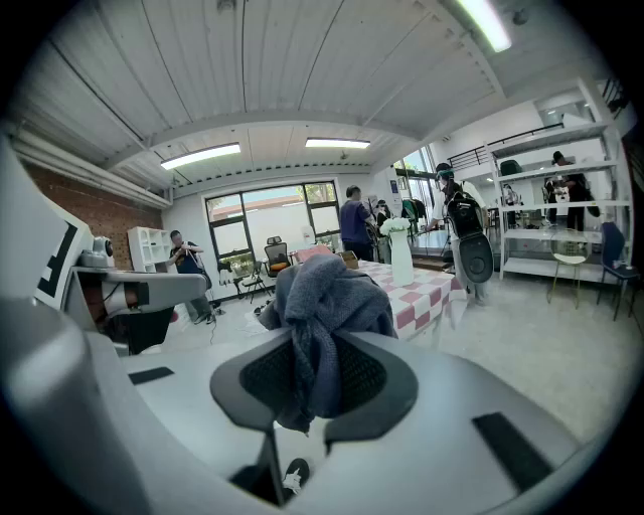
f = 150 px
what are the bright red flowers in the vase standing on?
the flowers are actually white, and their vase is on a table with a checkered cloth.
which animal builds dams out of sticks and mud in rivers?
the beaver
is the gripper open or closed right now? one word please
closed
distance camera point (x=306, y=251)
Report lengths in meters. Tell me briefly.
The estimated depth of point (x=306, y=251) from the camera is 2.98m.
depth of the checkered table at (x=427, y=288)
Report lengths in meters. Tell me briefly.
The camera sees the checkered table at (x=427, y=288) at a depth of 0.53m.
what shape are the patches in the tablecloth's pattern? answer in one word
squares
